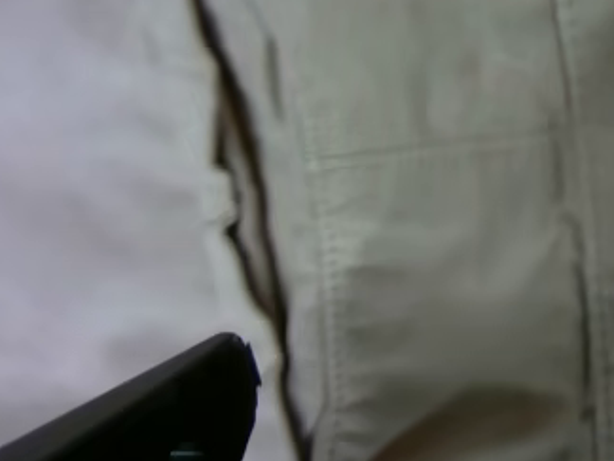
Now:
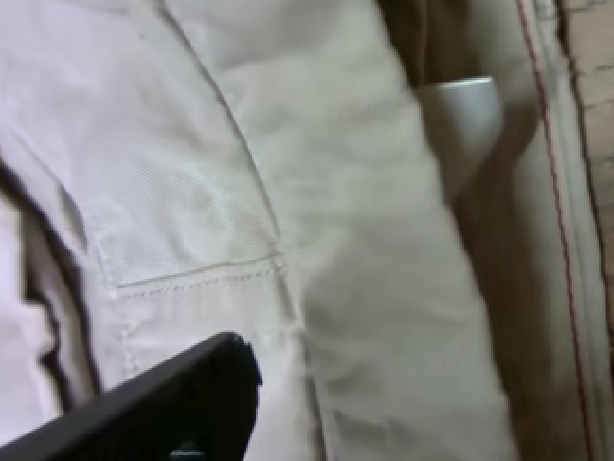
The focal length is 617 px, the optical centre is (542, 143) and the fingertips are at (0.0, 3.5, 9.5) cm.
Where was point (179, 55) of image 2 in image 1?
out of view
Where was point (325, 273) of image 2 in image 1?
out of view
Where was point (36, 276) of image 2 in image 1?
[225, 140]
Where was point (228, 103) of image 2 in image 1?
out of view
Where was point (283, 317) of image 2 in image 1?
[550, 199]
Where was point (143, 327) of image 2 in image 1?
[349, 204]
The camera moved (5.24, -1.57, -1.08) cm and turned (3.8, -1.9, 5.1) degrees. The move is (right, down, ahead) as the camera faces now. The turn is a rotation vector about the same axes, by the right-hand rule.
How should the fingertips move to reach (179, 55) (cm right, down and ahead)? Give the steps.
Match in image 1: out of view, so can't triangulate
Estimated depth ≈ 10.6 cm
Right of the camera = (x - centre x) · depth / focal length = (179 - 542) · 10.6 / 617 = -6.2 cm
Down from the camera = (y - centre y) · depth / focal length = (55 - 143) · 10.6 / 617 = -1.5 cm
From the fingertips = (right, down, depth) - fingertips = (-6.2, -1.5, 10.6) - (0.0, 3.5, 9.5) = (-6.2, -5.0, 1.1) cm
Would closing now pinch that exact spot? no
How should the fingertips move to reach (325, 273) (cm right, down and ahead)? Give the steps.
Match in image 1: out of view, so can't triangulate
Estimated depth ≈ 10.4 cm
Right of the camera = (x - centre x) · depth / focal length = (325 - 542) · 10.4 / 617 = -3.7 cm
Down from the camera = (y - centre y) · depth / focal length = (273 - 143) · 10.4 / 617 = 2.2 cm
From the fingertips = (right, down, depth) - fingertips = (-3.7, 2.2, 10.4) - (0.0, 3.5, 9.5) = (-3.7, -1.3, 0.9) cm
Would closing now pinch that exact spot? maybe
